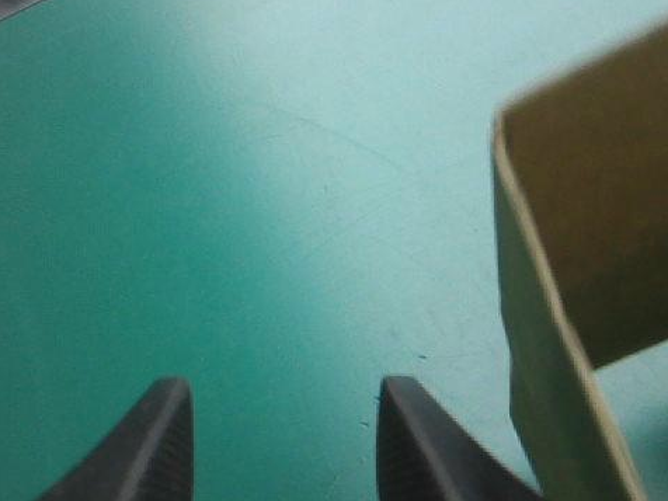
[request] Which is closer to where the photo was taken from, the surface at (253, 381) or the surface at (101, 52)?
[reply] The surface at (253, 381).
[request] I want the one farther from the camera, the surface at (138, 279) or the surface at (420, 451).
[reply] The surface at (138, 279).
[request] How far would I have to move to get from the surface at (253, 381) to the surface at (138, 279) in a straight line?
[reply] 10.8 cm.
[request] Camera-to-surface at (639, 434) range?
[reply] 31.9 cm.
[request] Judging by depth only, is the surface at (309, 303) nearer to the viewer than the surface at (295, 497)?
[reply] No.
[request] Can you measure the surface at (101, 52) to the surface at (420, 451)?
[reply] 53.8 cm.
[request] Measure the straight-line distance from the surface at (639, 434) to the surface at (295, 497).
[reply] 15.8 cm.
